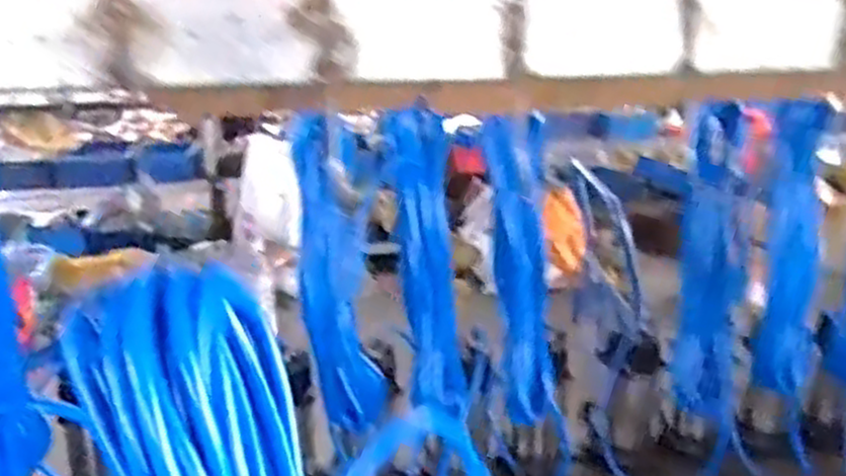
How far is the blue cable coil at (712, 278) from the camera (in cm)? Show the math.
Opposite edges: (724, 100), (699, 415)
Real size ≈ 35.5 cm
Size in the image = √((724 - 699)² + (415 - 100)²) = 316 px
Focal length ≈ 790 px
Distance from the camera = focal length · real size / size in the image = 790 · 35.5 / 316 = 88.8 cm
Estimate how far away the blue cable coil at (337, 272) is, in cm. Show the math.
Opposite edges: (311, 113), (355, 432)
Real size ≈ 33.2 cm
Size in the image = √((355 - 311)² + (432 - 113)²) = 322 px
Distance from the camera = focal length · real size / size in the image = 790 · 33.2 / 322 = 81.5 cm
